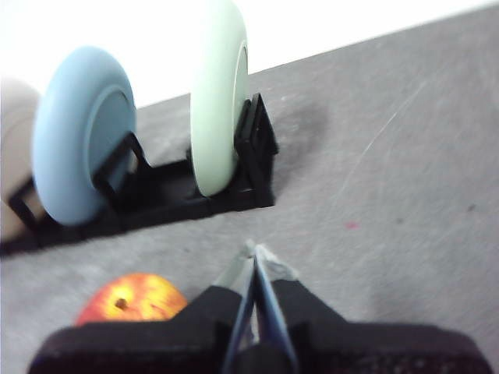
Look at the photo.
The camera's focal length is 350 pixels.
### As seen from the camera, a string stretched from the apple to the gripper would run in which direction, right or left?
right

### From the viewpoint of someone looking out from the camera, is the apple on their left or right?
left

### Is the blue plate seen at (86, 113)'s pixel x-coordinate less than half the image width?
yes

